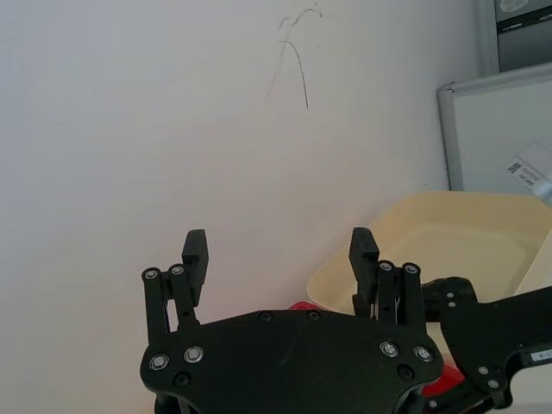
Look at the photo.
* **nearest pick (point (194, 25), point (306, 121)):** Point (194, 25)
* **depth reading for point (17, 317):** 35 cm
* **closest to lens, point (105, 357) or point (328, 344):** Point (328, 344)
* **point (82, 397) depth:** 39 cm
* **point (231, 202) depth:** 49 cm
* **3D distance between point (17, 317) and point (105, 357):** 11 cm
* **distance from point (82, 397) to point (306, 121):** 49 cm
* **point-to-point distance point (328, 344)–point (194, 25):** 44 cm
